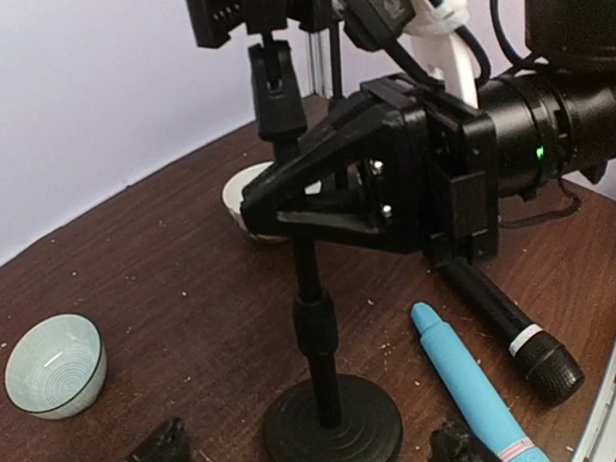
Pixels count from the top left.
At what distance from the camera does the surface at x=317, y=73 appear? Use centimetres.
Roughly 88.5 cm from the viewpoint.
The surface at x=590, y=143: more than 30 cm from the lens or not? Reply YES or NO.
NO
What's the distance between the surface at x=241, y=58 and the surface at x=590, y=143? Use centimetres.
Just about 69.7 cm.
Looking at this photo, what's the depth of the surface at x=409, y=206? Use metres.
Approximately 0.157 m.
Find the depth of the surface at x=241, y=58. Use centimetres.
The surface at x=241, y=58 sits about 73.2 cm away.
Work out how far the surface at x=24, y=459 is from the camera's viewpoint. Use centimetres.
Estimated at 28.0 cm.
